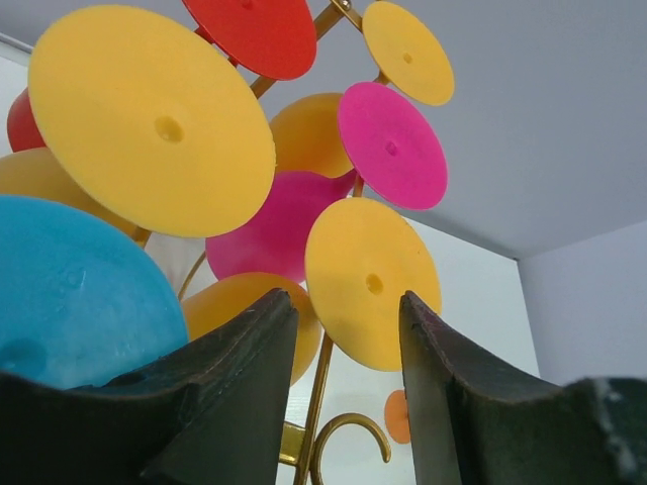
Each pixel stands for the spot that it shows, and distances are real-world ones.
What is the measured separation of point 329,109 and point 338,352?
37.4 cm

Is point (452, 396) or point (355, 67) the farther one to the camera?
point (355, 67)

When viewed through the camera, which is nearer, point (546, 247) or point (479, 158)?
point (479, 158)

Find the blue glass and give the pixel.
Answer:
(35, 283)

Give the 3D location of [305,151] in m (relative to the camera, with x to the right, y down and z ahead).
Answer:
(-0.012, -0.066, 0.319)

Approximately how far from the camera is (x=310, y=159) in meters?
0.317

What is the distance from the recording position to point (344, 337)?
166 mm

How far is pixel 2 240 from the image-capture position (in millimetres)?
106

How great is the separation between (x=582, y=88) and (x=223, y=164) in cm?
54.8

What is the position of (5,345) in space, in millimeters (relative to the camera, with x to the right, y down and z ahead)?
(-69, 22, 100)

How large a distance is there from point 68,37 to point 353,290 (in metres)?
0.125

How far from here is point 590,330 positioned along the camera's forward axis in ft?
3.002

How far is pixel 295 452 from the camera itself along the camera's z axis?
0.515ft

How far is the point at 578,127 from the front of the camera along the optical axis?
59.9 cm

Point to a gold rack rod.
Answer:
[316,404]

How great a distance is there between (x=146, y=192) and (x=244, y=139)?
0.146 feet

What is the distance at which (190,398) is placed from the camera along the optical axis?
6.6 centimetres

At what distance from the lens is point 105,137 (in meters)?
0.129

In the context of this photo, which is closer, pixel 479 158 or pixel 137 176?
pixel 137 176
